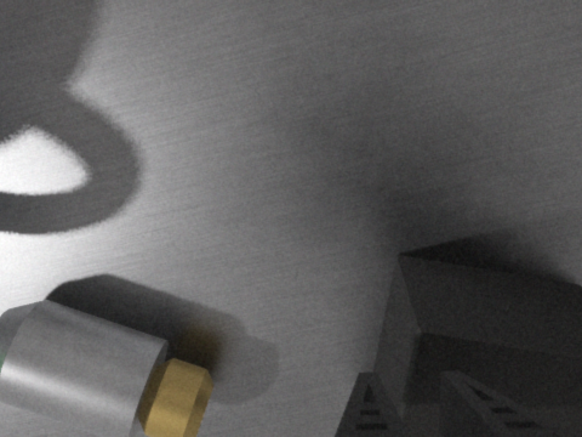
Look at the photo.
would 5.8 cm of forward travel leave the gripper short of the plug at pixel (92, 374)
no
How big is the sideways gap from the hand to the plug at pixel (92, 374), and which way?
left by 6.2 cm
Please estimate how far the point at (461, 335) lies ahead of the gripper tips along its pointing axis.
0.6 cm
How far forward, along the gripper's axis, is the point at (358, 226) from the tips of the jaws?
4.9 cm
For a straight-on approach to the point at (369, 16), what lateral and vertical repositioning does the gripper need first?
left by 0.2 cm, then up by 6.5 cm
How far must the end effector move forward until its tips are level with the point at (369, 16)?
4.8 cm
aligned with the point at (461, 335) within 3 cm?
yes
From the jaws, how far left or right is the point at (358, 226)?
left by 0.3 cm
